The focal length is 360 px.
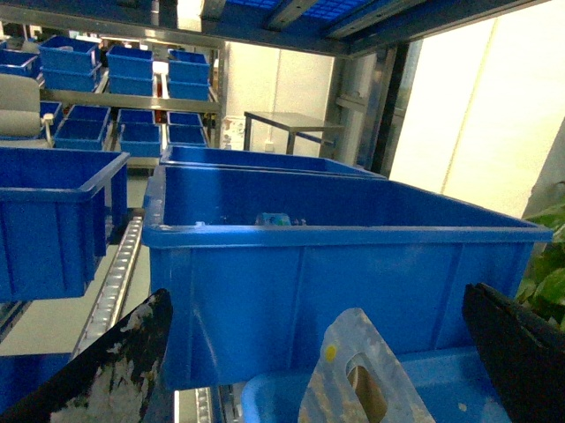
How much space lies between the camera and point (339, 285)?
34.9 cm

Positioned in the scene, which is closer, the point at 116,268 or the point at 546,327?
the point at 546,327

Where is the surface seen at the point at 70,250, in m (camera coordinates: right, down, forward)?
(-0.320, 0.048, 0.516)

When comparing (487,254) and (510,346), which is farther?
(487,254)

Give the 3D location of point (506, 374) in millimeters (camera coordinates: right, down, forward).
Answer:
(53, 38, 85)

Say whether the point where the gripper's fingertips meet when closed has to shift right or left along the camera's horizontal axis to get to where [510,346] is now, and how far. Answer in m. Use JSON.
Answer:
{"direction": "right", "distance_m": 0.044}

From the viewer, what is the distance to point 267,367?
0.355 metres

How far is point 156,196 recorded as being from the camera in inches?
14.57

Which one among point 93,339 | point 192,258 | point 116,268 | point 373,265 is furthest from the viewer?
point 116,268

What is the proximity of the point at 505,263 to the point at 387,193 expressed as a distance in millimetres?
344

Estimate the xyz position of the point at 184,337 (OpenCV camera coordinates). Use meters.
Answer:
(-0.094, 0.107, 0.318)

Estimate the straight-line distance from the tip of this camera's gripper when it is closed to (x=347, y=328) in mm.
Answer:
155

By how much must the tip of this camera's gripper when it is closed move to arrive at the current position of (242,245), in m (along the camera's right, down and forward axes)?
(-0.047, 0.000, 0.193)

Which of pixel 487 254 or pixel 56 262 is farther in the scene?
pixel 56 262

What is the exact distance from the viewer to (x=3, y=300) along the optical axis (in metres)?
0.507

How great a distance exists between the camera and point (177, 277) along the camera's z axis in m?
0.296

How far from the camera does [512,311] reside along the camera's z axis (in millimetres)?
83

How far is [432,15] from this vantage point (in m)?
0.624

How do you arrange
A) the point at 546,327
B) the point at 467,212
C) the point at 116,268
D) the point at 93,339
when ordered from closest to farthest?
1. the point at 546,327
2. the point at 93,339
3. the point at 467,212
4. the point at 116,268

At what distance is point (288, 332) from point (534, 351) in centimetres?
28.9

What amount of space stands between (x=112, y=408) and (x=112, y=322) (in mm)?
491

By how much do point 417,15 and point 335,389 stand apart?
0.691m

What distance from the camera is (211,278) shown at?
1.000ft

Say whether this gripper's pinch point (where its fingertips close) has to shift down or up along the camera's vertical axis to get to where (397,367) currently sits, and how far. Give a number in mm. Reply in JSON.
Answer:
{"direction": "down", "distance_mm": 61}

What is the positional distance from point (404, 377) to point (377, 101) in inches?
30.32

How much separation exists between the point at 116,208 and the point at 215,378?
59.0 centimetres

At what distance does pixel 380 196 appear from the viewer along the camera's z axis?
0.745m
